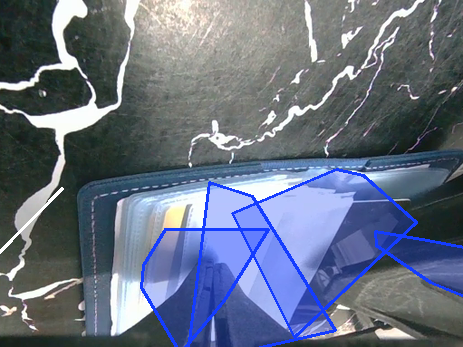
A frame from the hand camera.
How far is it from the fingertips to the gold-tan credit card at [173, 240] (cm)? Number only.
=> 2
